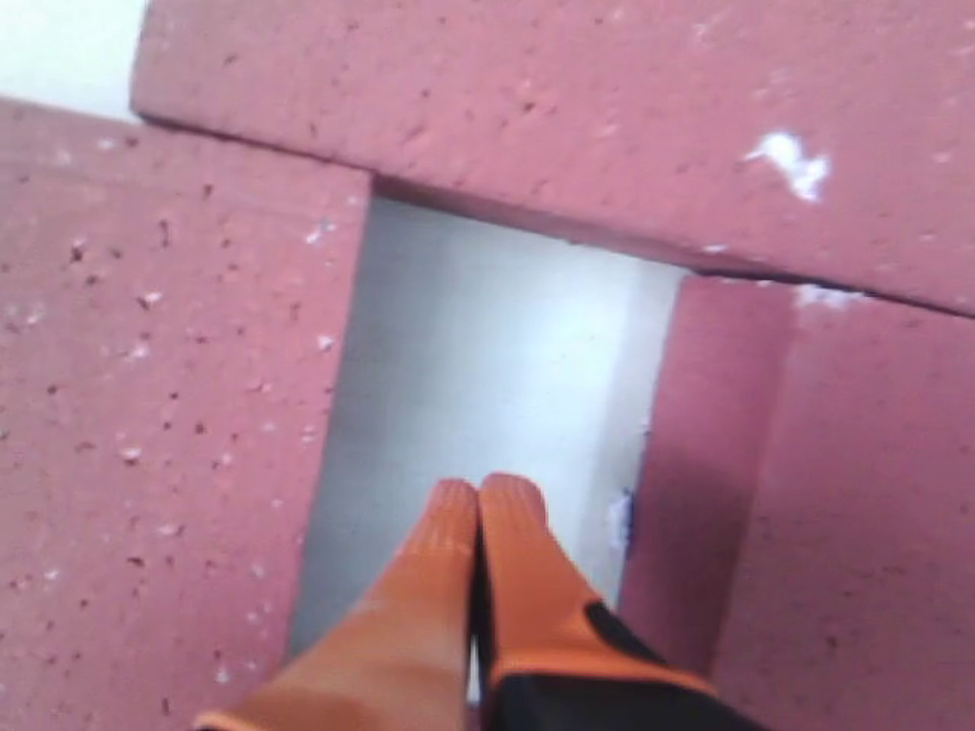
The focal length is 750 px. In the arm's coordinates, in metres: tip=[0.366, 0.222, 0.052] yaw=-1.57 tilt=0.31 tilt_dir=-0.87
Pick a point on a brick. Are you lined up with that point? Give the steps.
Brick: at (177, 267)
Where the gripper would land: (413, 421)
Offset right in the image: about -0.045 m
Offset up in the image: about 0.041 m
Image right, in the arm's axes = (cos(yaw), sin(yaw)) = (cos(-1.57), sin(-1.57)) = (0.001, -1.000)
Image up, in the arm's axes = (-sin(yaw), cos(yaw)) = (1.000, 0.001)
Move = offset right * image right + offset up * image up = -0.045 * (0.001, -1.000) + 0.041 * (1.000, 0.001) = (0.041, 0.045) m
New position = tip + move = (0.366, 0.222) + (0.041, 0.045) = (0.407, 0.267) m
Distance to move = sqrt(0.041^2 + 0.045^2) = 0.061 m
Lined up (within 0.02 m)? 0.061 >= 0.02, so no
